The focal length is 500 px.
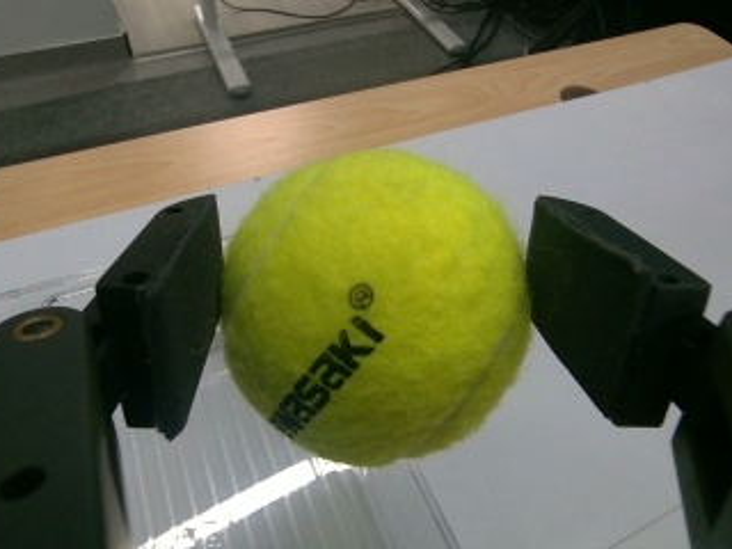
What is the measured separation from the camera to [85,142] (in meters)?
1.34

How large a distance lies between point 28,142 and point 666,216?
151.7 centimetres

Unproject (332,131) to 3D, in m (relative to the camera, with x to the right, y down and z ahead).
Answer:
(-0.030, -0.128, 0.444)

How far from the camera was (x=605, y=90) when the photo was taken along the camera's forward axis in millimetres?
524

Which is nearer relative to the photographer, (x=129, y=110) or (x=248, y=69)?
(x=129, y=110)

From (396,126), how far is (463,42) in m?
1.59

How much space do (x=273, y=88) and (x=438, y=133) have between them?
129.3 cm

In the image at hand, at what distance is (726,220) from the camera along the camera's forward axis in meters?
0.39

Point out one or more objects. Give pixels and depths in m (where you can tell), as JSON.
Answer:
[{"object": "ball", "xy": [378, 309]}, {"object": "ribbed tray", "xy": [236, 486], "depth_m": 0.236}]

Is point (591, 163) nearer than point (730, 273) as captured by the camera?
No

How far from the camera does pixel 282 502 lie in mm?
234

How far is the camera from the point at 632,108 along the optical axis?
1.541 ft

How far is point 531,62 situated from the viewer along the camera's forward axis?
1.783 feet

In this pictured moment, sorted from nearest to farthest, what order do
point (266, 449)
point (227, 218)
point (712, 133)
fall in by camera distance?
point (266, 449) → point (227, 218) → point (712, 133)

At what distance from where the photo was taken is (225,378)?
0.27m

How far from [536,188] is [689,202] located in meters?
0.12

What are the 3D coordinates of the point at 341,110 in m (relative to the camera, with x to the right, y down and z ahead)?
(-0.023, -0.153, 0.462)

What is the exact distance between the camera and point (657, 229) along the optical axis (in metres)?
0.38
